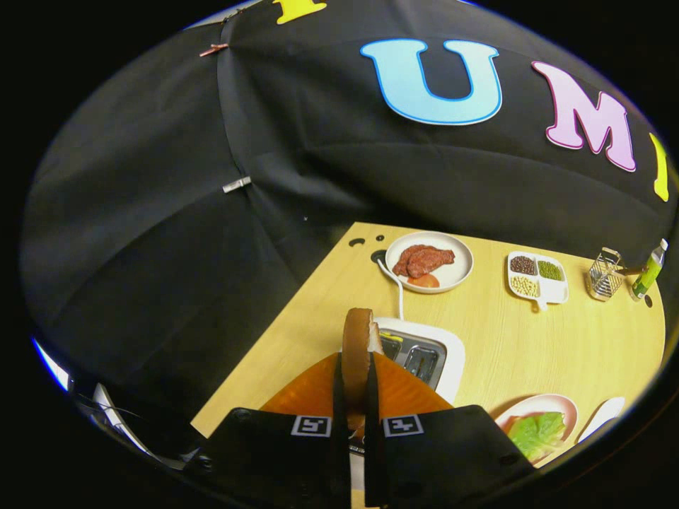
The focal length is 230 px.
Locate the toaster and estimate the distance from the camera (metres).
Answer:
[427,357], 0.174 metres

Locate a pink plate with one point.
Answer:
(537, 408)

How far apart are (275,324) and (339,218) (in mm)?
458

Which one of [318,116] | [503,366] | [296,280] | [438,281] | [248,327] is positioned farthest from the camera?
[296,280]

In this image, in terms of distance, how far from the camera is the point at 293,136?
0.62 meters

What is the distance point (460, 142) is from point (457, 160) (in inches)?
2.18

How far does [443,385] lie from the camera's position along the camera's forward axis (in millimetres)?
147

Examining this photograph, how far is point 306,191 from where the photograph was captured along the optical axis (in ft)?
2.44

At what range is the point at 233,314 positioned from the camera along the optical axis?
2.392 ft

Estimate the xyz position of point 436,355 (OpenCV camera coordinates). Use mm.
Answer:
(84, 102, 173)

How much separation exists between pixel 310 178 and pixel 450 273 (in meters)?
0.53

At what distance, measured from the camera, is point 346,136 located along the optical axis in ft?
1.81

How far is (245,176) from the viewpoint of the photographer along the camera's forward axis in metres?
0.71

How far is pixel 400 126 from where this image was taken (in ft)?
1.54

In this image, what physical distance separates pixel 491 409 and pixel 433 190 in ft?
1.87

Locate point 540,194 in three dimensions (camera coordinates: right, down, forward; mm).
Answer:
(489, -180, 392)

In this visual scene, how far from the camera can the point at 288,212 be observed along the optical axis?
0.81 m

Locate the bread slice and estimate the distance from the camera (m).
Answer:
(357, 347), 0.122 m

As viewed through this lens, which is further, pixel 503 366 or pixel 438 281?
pixel 438 281

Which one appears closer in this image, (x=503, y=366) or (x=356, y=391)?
(x=356, y=391)
